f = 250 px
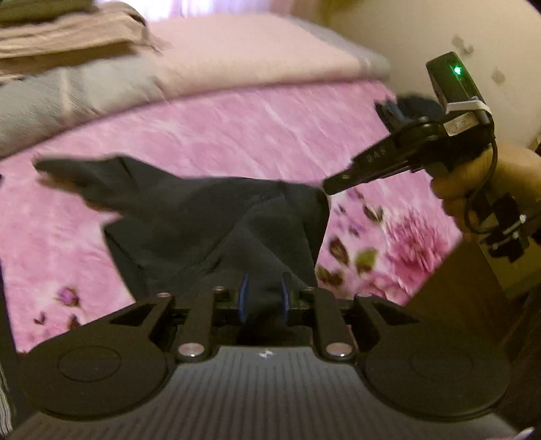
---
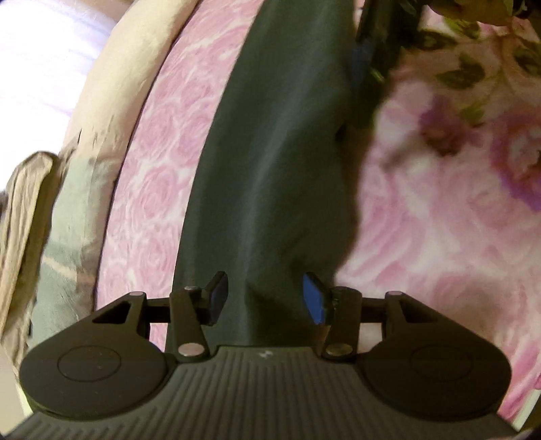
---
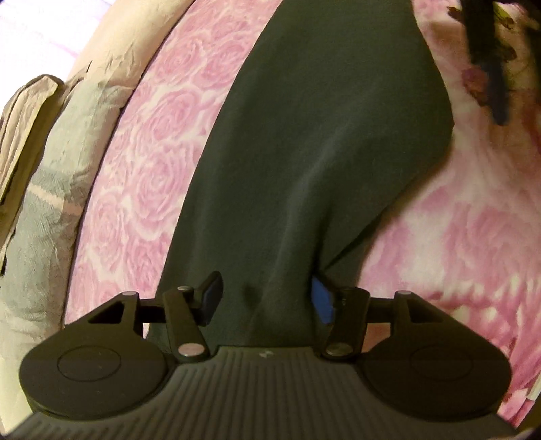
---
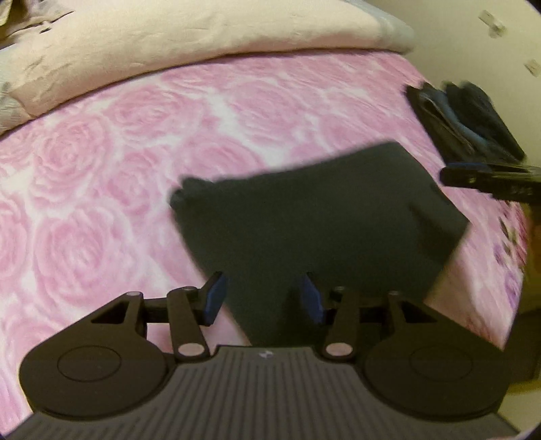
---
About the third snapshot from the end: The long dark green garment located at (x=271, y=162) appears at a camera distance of 19.5 centimetres.
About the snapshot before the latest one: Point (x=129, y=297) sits 8.5 centimetres from the camera.
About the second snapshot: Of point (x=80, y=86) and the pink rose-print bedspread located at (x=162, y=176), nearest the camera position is the pink rose-print bedspread located at (x=162, y=176).
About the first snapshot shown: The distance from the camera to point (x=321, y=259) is 44.1 centimetres.
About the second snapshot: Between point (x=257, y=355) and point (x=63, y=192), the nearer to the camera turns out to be point (x=257, y=355).
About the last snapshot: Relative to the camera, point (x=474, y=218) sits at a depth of 37.4 centimetres.
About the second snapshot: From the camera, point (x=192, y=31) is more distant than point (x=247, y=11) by 10.2 centimetres.
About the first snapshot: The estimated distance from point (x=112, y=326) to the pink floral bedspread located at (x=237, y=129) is 59.2 centimetres.
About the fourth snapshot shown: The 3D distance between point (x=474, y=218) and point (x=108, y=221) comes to 59.1 centimetres.
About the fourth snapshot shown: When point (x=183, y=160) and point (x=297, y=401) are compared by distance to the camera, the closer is point (x=297, y=401).
